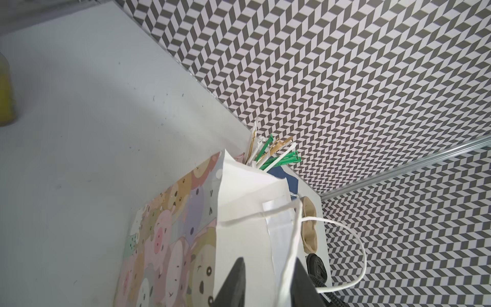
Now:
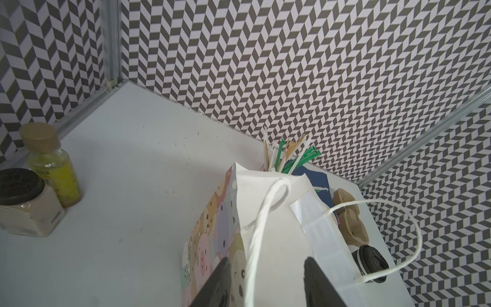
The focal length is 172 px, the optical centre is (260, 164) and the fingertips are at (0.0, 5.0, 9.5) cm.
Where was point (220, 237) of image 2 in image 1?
[188, 222]
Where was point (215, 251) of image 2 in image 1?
[179, 234]
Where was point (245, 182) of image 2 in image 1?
[228, 172]
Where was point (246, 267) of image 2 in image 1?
[214, 265]
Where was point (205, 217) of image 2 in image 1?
[173, 193]
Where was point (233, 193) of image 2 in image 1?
[216, 183]
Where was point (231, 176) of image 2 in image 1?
[217, 162]
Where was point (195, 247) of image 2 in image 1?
[152, 220]
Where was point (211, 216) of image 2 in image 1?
[181, 195]
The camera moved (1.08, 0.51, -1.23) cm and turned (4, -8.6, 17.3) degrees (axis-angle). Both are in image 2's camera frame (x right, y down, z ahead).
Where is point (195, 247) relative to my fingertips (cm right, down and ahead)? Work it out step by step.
In image 1: (152, 220)
Lens distortion: small
With the camera's turn undone = (152, 220) rotated by (-4, 8.6, -17.3) degrees = (204, 254)
Shift in x = 204 - 195 = 9 px, too small to triangulate
Depth: about 25.1 cm
Right of the camera: about -9.5 cm
Down from the camera: about 11.3 cm
From the fingertips = (right, down, depth) - fingertips = (-9.5, 11.3, 25.1) - (0.0, 5.0, 9.5) = (-9.5, 6.3, 15.6) cm
Between the fingers? no
